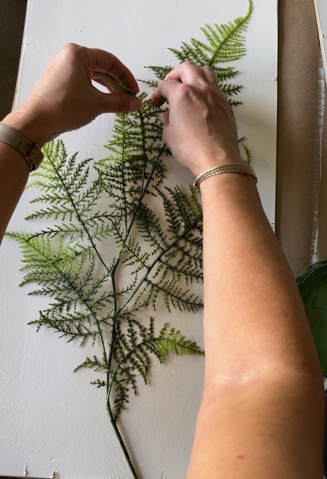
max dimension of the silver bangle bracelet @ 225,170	60 mm.
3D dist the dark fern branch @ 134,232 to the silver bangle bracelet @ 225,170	155 mm.
